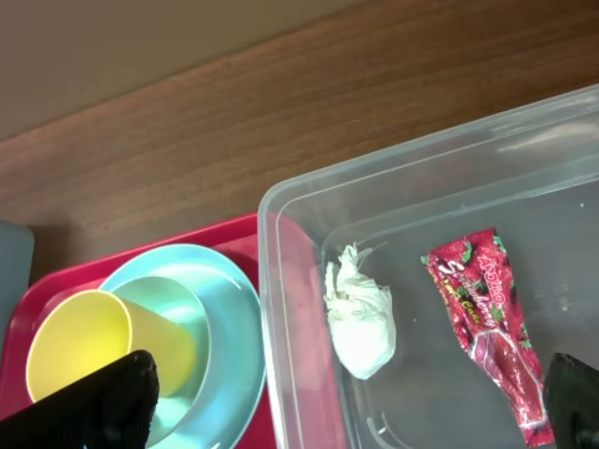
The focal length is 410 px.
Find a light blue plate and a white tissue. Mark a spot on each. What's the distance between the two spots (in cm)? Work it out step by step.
Light blue plate: pixel (211, 428), depth ≈ 29.3 cm
White tissue: pixel (356, 298), depth ≈ 27.5 cm
Offset in the image plane ≈ 14.4 cm
Depth offset = 29.3 − 27.5 = 1.8 cm
Total distance = √(offset in the image plane² + depth offset²) = √(14.4² + 1.8²) = 14.5 cm
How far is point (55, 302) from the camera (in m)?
0.38
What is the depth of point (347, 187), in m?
0.25
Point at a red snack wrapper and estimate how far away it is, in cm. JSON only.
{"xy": [469, 268], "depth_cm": 28.3}
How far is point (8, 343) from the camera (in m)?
0.36
